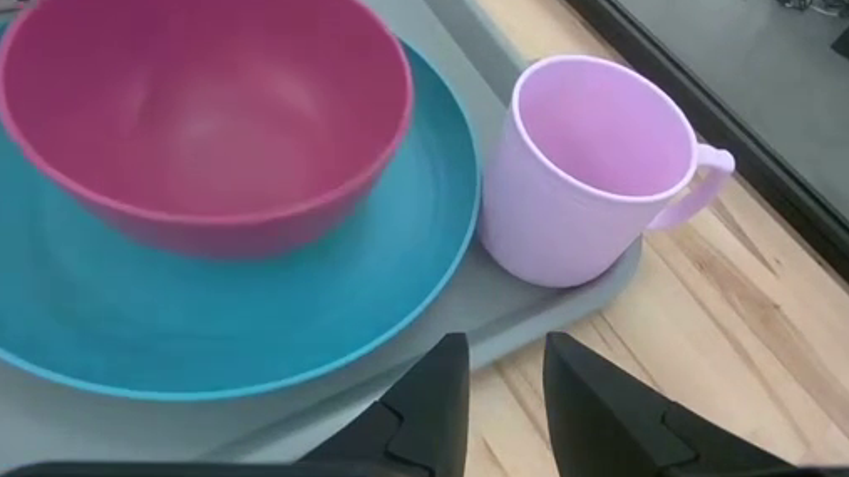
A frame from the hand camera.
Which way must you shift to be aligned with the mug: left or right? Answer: right
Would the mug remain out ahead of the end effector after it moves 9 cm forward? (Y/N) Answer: Y.
